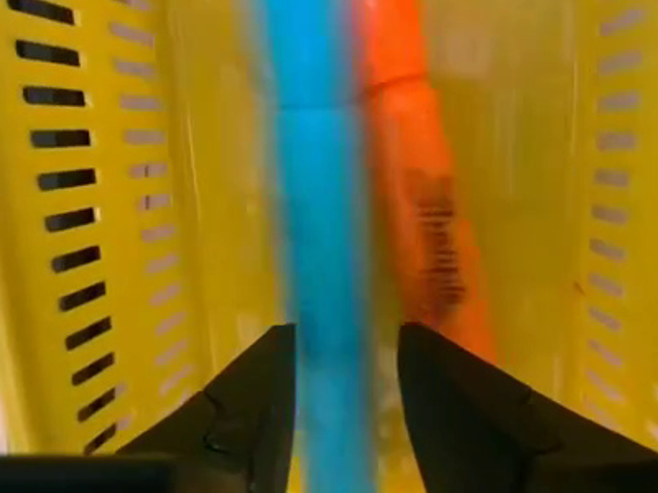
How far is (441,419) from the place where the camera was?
0.273ft

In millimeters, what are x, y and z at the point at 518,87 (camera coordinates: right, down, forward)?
(39, -33, 114)

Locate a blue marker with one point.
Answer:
(316,219)

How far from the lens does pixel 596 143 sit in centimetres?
11.0

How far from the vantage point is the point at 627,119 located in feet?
0.324

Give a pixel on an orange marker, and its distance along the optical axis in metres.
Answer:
(407, 171), 0.101 metres

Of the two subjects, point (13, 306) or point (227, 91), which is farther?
point (227, 91)

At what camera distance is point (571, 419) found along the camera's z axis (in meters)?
0.067

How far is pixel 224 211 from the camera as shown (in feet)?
0.407

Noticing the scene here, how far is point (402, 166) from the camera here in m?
0.101

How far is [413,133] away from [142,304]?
63mm

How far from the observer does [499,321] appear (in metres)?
0.124

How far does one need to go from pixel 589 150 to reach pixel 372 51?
0.050 m

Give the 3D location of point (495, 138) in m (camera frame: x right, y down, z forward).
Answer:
(0.036, -0.023, 0.116)

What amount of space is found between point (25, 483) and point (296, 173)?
0.070 metres

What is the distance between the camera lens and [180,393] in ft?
0.386

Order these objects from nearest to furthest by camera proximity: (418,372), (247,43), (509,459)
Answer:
(509,459)
(418,372)
(247,43)

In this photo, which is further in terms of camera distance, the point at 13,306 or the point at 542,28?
the point at 542,28

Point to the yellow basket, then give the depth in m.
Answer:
(69, 204), 0.085 m

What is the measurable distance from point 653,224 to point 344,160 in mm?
54
